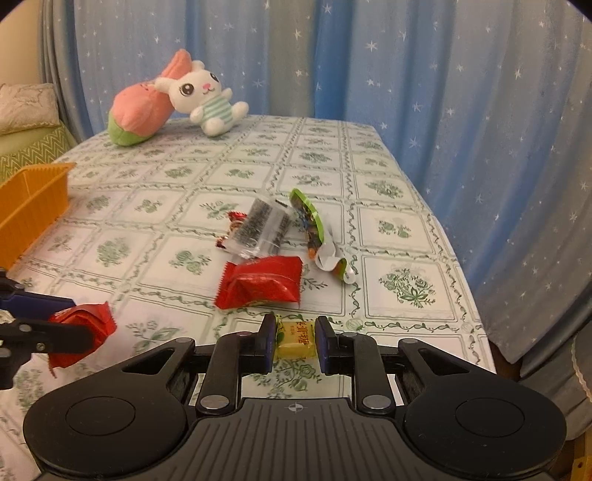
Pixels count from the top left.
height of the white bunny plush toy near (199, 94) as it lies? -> 130 millimeters
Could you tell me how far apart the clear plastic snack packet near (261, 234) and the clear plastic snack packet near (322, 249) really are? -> 57 millimeters
